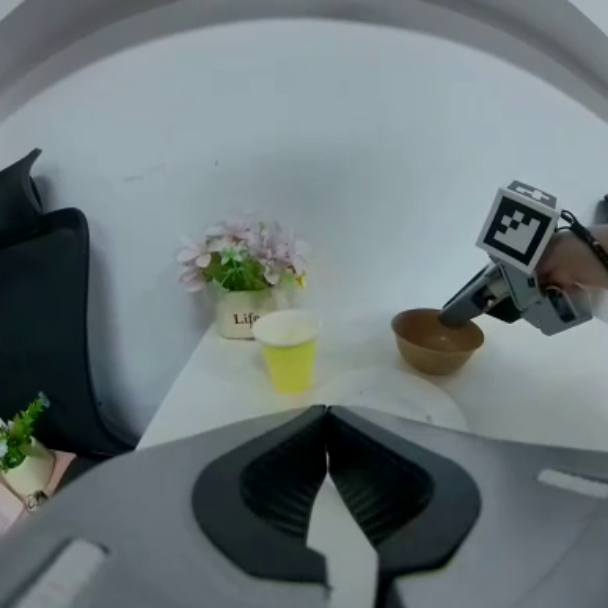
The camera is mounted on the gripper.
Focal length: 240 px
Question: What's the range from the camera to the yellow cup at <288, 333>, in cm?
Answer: 26.6 cm

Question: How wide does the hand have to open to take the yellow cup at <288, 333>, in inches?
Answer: 2.1 in

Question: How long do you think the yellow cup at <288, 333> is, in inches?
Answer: 3.8 in

